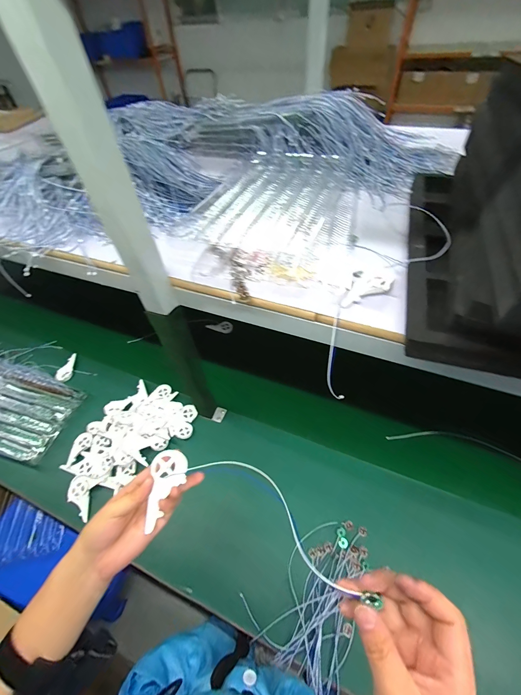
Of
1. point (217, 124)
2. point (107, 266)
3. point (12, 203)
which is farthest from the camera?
point (217, 124)

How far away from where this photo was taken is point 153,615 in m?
1.14

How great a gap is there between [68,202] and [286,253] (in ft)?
1.43

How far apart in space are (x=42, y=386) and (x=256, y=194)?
83.7 cm

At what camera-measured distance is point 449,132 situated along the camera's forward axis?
766mm

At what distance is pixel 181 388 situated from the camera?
851 mm

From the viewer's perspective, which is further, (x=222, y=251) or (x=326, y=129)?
(x=326, y=129)

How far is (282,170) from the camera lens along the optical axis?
64.7 cm

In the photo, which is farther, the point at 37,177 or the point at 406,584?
the point at 37,177

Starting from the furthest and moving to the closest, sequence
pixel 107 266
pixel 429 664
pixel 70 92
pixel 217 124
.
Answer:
1. pixel 217 124
2. pixel 107 266
3. pixel 70 92
4. pixel 429 664

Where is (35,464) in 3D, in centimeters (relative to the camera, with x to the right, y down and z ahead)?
(-57.7, 30.0, 75.2)

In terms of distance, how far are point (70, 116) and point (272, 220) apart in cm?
29.3

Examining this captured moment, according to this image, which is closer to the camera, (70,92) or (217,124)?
(70,92)

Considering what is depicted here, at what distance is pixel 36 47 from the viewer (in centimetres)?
25.9

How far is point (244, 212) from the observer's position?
520 mm

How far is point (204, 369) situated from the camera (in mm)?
823

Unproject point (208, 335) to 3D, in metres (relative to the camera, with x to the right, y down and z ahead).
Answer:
(-0.181, -0.042, 1.026)

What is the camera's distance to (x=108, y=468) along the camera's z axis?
721 millimetres

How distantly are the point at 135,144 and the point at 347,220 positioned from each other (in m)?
0.46

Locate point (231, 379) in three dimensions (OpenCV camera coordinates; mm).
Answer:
(-84, 92, 849)

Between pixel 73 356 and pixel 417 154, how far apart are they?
1142mm

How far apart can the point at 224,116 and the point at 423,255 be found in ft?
2.29

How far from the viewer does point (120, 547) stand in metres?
0.35
